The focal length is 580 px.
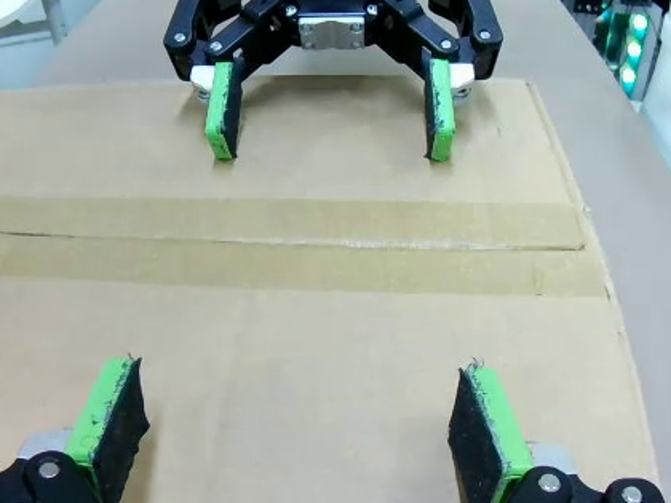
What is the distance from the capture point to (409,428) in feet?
0.572

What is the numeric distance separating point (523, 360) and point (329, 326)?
0.224ft

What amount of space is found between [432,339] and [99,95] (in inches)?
10.39

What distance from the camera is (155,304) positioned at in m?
0.207

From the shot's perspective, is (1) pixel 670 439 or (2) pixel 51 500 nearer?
(2) pixel 51 500

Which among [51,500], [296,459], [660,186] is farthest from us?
[660,186]

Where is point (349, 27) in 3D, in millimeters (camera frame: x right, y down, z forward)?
(9, -116, 284)

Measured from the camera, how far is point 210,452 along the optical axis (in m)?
0.165

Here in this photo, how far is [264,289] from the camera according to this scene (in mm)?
215

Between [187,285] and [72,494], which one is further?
[187,285]

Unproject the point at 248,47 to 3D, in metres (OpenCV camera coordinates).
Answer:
(-0.044, -0.107, 0.286)

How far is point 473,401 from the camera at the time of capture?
13.4cm

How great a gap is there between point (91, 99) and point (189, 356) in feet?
0.717

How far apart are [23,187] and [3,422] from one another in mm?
142

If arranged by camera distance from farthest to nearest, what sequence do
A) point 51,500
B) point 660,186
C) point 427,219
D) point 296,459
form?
point 660,186, point 427,219, point 296,459, point 51,500

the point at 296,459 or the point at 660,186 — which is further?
the point at 660,186

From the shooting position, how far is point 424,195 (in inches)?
9.87

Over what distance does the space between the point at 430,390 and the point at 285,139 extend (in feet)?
0.504

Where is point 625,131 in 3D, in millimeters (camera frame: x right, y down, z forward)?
(245, -100, 439)

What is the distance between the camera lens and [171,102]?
0.320 m

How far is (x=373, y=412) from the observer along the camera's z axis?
0.583 feet

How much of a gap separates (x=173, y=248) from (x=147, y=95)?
146mm

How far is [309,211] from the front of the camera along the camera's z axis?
245mm
